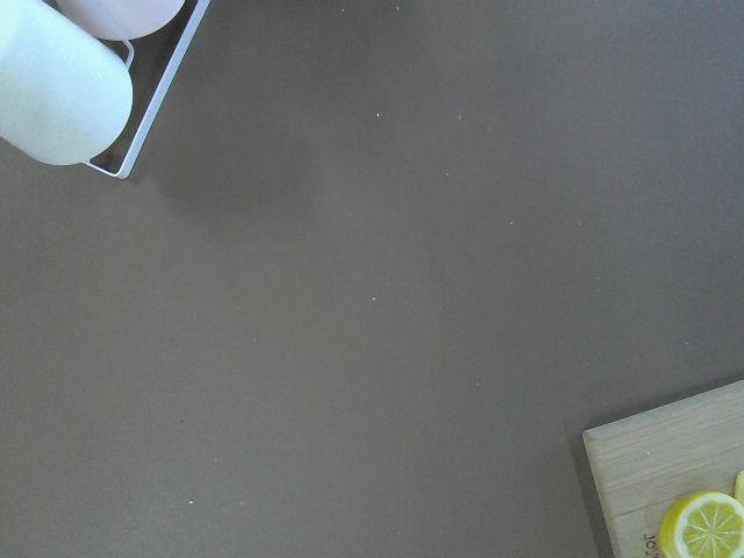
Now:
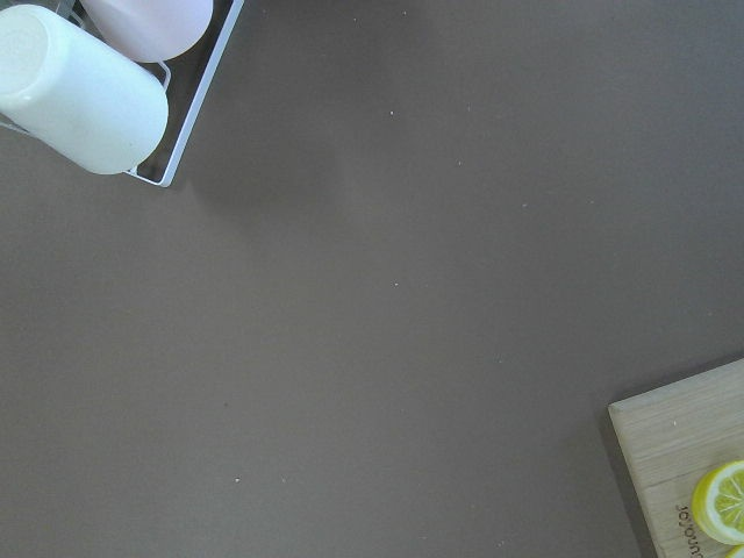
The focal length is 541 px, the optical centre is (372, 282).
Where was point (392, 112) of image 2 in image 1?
[378, 114]
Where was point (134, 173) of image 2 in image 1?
[89, 163]
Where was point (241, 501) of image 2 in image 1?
[194, 524]
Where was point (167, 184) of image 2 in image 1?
[126, 175]
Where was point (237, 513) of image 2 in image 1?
[189, 536]
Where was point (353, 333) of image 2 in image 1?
[325, 348]
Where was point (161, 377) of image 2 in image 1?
[109, 388]
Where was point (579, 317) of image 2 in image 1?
[559, 341]
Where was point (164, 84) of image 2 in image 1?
[126, 62]
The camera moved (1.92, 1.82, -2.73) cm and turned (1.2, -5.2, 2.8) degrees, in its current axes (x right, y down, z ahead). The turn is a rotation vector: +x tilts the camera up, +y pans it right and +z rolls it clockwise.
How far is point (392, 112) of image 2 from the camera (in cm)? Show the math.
In image 1: (378, 114)
Lens distortion: small
Corrected for the turn = (378, 114) rotated by (-1.2, 5.2, -2.8) degrees = (419, 124)
Shift in x = 419 − 392 = 27 px
Pixels from centre = 419 − 372 = 47 px
Depth = (focal length × move right − pixels from centre × move ahead) / shift = (541 × 1.92 − 47 × (-2.73)) / 27 = (1038.72 − (-128.31)) / 27 = 1167.03 / 27 = 43.2 cm
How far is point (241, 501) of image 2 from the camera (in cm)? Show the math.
In image 1: (194, 524)
Lens distortion: small
Corrected for the turn = (194, 524) rotated by (-1.2, 5.2, -2.8) degrees = (258, 539)
Shift in y = 539 − 501 = 38 px
Pixels from centre = 539 − 282 = 257 px
Depth = (focal length × move down − pixels from centre × move ahead) / shift = (541 × 1.82 − 257 × (-2.73)) / 38 = (984.62 − (-701.61)) / 38 = 1686.23 / 38 = 44.4 cm
